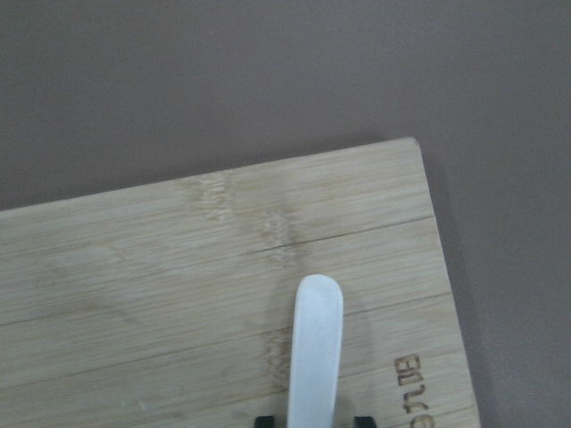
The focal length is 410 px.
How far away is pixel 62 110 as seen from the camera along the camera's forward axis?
6.74 inches

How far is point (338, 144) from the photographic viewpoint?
18.0 centimetres

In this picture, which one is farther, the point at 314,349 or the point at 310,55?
the point at 310,55

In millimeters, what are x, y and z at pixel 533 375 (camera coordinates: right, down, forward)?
(107, 69, 178)

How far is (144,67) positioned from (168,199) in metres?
0.06

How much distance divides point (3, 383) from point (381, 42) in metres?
0.20

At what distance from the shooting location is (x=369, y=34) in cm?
18.5

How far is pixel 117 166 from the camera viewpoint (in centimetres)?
17.1

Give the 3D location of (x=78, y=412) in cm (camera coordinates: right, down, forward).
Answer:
(-7.4, 7.0, 14.8)

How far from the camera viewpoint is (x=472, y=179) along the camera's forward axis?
183 millimetres

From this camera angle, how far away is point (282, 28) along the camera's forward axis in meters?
0.18

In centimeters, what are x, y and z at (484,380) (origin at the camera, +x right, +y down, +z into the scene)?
(8.4, 7.0, 17.7)

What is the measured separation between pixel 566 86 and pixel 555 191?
0.05 metres

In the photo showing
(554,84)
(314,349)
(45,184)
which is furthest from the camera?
(554,84)

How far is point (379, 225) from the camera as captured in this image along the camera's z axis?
161mm

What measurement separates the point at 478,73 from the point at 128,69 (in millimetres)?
154

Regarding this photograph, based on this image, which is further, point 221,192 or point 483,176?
point 483,176

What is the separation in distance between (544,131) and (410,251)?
9.0 cm

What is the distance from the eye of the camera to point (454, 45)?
0.19 meters

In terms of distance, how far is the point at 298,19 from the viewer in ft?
0.60

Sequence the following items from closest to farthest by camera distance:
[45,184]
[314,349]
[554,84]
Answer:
[314,349]
[45,184]
[554,84]

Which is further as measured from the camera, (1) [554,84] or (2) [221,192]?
(1) [554,84]

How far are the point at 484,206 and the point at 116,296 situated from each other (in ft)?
0.51
